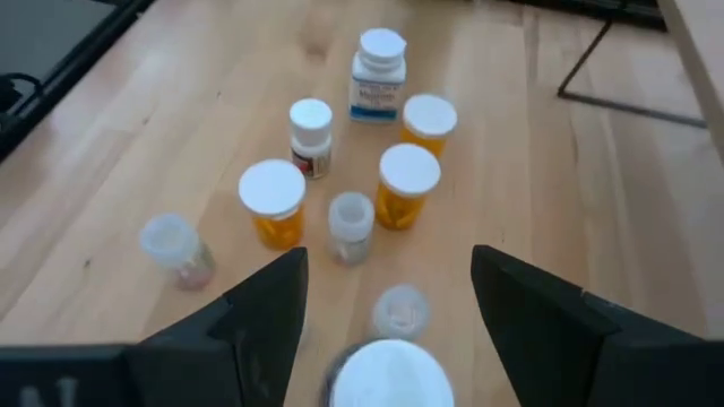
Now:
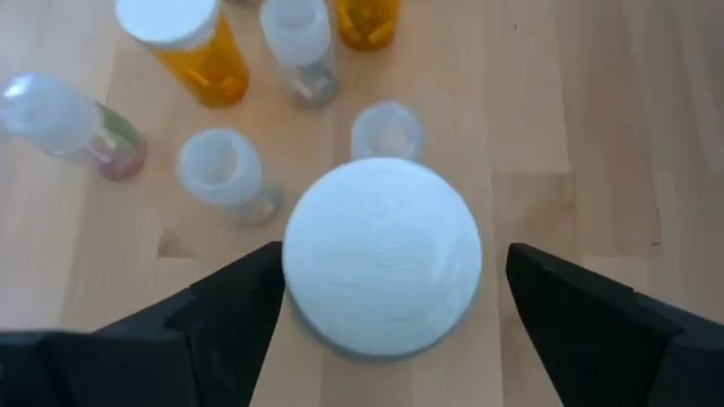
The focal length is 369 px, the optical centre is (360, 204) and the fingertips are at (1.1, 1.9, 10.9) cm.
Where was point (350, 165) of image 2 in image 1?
[373, 344]
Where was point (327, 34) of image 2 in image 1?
[370, 226]
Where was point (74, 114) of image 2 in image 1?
[185, 247]
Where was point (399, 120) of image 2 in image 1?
[411, 299]
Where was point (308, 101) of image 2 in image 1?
[344, 261]
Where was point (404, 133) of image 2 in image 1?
[411, 303]
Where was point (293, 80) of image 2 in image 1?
[338, 246]
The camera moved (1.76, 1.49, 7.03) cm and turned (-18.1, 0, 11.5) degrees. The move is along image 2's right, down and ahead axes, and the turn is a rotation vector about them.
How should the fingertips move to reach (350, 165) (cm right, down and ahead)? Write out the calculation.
In image 1: (373, 344)
Lens distortion: small
Corrected for the turn = (373, 344) rotated by (18.1, 0, -11.5) degrees = (387, 217)
Parallax in y = 217 - 165 = 52 px
Pixels from centre = 217 - 204 = 13 px
Depth = (focal length * move down - pixels from centre * move ahead) / parallax = (369 * 1.49 - 13 * 7.03) / 52 = (549.81 - 91.39) / 52 = 458.42 / 52 = 8.8 cm
Right of the camera = (x - centre x) * depth / focal length = (350 - 360) * 8.8 / 369 = -0.2 cm
Down from the camera = (y - centre y) * depth / focal length = (165 - 204) * 8.8 / 369 = -0.9 cm
Offset = (right, down, depth) - fingertips = (-0.2, -0.9, 8.8) - (1.1, 1.9, 10.9) = (-1.3, -2.8, -2.1) cm
Is that point where the fingertips would close? no
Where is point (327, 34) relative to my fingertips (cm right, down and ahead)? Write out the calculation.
In image 1: (370, 226)
Lens distortion: small
Corrected for the turn = (370, 226) rotated by (18.1, 0, -11.5) degrees = (363, 106)
Parallax in y = 106 - 34 = 72 px
Pixels from centre = 106 - 204 = -98 px
Depth = (focal length * move down - pixels from centre * move ahead) / parallax = (369 * 1.49 - (-98) * 7.03) / 72 = (549.81 - (-688.94)) / 72 = 1238.75 / 72 = 17.2 cm
Right of the camera = (x - centre x) * depth / focal length = (327 - 360) * 17.2 / 369 = -1.5 cm
Down from the camera = (y - centre y) * depth / focal length = (34 - 204) * 17.2 / 369 = -7.9 cm
Offset = (right, down, depth) - fingertips = (-1.5, -7.9, 17.2) - (1.1, 1.9, 10.9) = (-2.6, -9.8, 6.3) cm
Is that point where the fingertips would close? no
